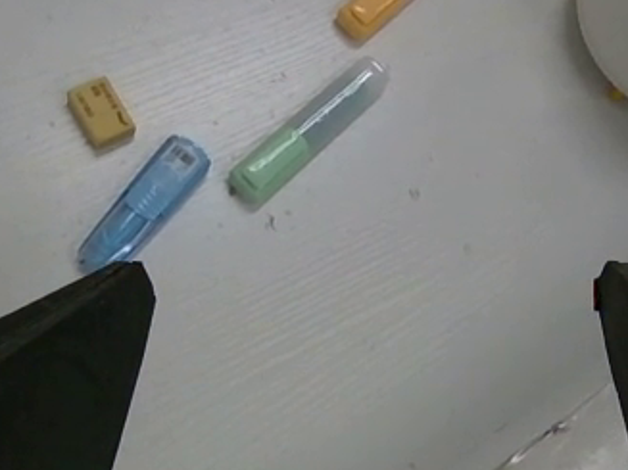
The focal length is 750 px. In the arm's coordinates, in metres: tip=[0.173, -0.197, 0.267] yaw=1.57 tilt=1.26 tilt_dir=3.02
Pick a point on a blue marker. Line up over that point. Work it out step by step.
Blue marker: at (143, 202)
Going straight down, the gripper lands at: (212, 392)
Offset right in the picture ≈ -0.044 m
Offset up in the picture ≈ 0.092 m
Picture right, in the arm's axes = (cos(yaw), sin(yaw)) = (cos(1.57), sin(1.57)) = (0.001, 1.000)
Picture up, in the arm's axes = (-sin(yaw), cos(yaw)) = (-1.000, 0.001)
Move = offset right * picture right + offset up * picture up = -0.044 * (0.001, 1.000) + 0.092 * (-1.000, 0.001) = (-0.092, -0.044) m
Target = tip + move = (0.173, -0.197) + (-0.092, -0.044) = (0.081, -0.241) m
Distance to move = sqrt((-0.092)^2 + (-0.044)^2) = 0.102 m
Lined up already (within 0.02 m)? 0.102 >= 0.02, so no
